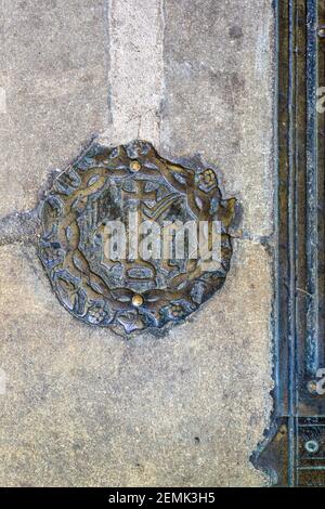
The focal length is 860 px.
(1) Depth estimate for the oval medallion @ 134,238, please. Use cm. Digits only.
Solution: 90.5
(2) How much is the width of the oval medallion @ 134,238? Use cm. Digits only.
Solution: 20.0
